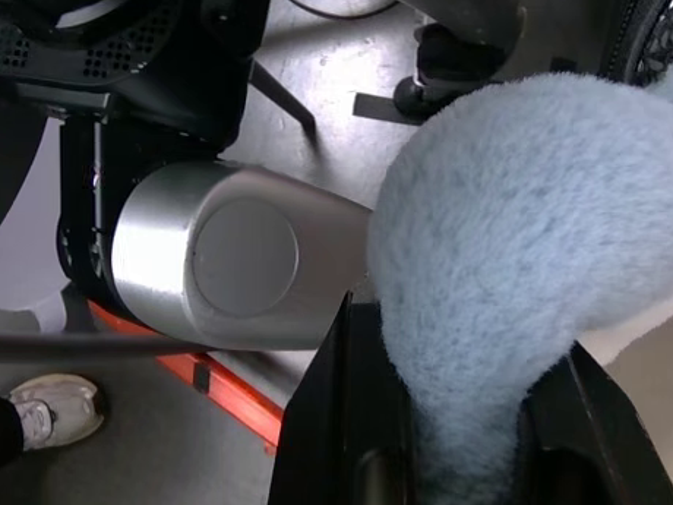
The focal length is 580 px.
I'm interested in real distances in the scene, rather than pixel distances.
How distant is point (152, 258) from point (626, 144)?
225mm

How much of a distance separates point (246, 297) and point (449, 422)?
21.6cm

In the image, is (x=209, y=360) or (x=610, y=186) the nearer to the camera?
(x=610, y=186)

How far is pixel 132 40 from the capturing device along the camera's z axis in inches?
9.45

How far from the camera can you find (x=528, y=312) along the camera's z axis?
0.205 feet

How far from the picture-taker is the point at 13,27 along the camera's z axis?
0.818 feet

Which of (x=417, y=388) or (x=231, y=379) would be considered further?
(x=231, y=379)

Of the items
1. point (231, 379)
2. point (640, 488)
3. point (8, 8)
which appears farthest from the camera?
point (231, 379)

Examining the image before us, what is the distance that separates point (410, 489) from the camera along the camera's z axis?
0.205 feet

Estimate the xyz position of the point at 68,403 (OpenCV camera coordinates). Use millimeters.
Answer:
(-469, 264, 1050)

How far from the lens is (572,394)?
66mm

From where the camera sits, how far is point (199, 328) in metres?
0.27

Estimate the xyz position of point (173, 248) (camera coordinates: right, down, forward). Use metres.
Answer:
(-0.070, -0.002, 0.256)

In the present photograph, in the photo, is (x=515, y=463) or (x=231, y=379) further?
(x=231, y=379)

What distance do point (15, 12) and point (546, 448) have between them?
9.92 inches

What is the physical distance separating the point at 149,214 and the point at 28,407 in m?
0.94

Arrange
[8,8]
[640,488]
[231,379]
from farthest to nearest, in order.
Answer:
[231,379] > [8,8] > [640,488]

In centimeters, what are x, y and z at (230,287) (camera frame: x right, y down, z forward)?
(-4.8, 1.6, 27.0)

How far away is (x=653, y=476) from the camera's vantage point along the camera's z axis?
0.196 feet

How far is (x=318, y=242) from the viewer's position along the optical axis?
30.8cm

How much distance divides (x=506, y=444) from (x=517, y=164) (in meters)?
0.03

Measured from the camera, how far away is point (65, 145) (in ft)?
0.90
